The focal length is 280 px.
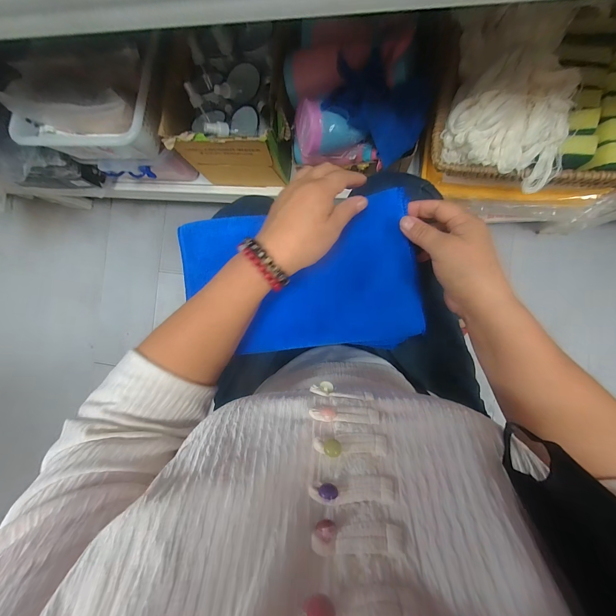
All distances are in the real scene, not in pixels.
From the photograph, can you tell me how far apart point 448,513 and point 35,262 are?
140.5 centimetres

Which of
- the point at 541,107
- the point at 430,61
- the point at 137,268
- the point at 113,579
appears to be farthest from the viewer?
the point at 137,268

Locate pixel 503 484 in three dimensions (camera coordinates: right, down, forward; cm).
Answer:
(11.4, 10.3, 16.4)

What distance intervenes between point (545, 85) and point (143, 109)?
0.593 metres

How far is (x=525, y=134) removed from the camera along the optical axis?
38.1 centimetres

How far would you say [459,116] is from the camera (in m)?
0.391

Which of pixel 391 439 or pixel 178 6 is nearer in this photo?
pixel 391 439

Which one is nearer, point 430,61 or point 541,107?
point 541,107

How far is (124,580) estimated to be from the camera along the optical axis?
12.9 centimetres

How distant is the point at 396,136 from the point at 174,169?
19.18 inches

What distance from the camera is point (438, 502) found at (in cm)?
16.3

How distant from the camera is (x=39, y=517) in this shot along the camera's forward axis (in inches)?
6.87

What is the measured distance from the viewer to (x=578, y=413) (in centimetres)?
23.3

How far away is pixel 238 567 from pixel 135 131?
58.6 centimetres

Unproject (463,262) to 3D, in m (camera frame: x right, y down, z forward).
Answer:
(0.138, -0.040, 0.249)

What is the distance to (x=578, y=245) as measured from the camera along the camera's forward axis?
75.3 cm

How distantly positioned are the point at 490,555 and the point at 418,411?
0.303ft

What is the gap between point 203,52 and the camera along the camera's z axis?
522 mm

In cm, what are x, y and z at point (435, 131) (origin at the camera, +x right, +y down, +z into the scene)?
(19.4, -26.8, 42.7)

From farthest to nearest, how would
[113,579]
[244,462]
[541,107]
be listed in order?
1. [541,107]
2. [244,462]
3. [113,579]

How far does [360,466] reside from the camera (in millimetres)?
189

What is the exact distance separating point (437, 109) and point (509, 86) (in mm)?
89

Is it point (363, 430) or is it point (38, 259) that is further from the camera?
point (38, 259)
